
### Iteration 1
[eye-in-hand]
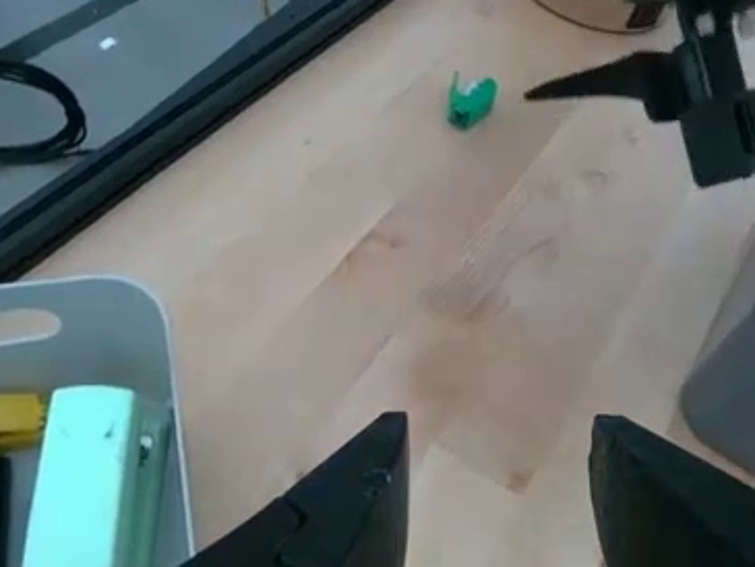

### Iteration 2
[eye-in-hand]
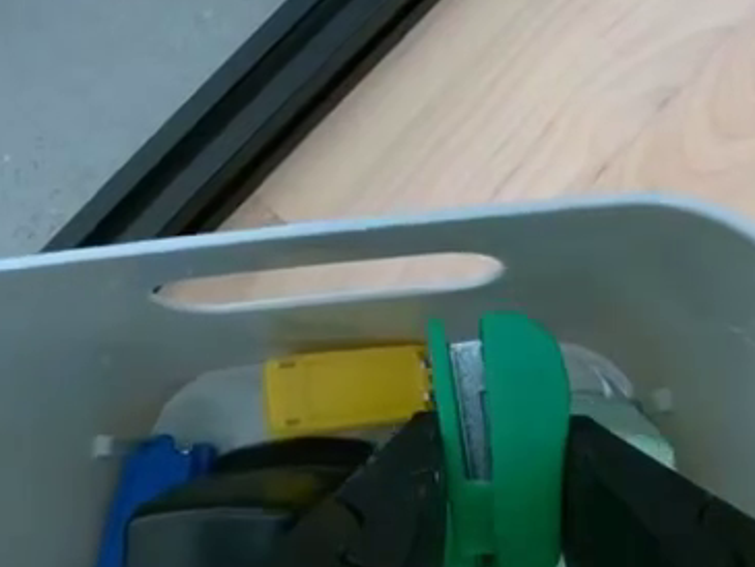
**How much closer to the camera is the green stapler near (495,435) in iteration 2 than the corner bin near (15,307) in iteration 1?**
140 millimetres

